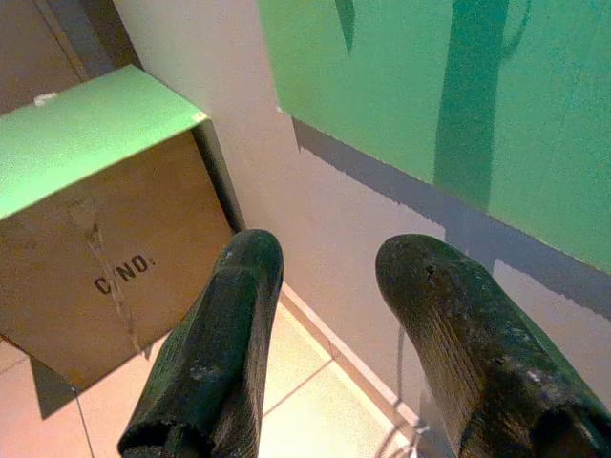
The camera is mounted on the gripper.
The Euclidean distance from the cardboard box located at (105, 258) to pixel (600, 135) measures eighty-one centimetres.
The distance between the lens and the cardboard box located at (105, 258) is seventy-eight centimetres.
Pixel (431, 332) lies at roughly seven centimetres from the camera.
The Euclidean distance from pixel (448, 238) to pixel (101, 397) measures ninety-two centimetres.
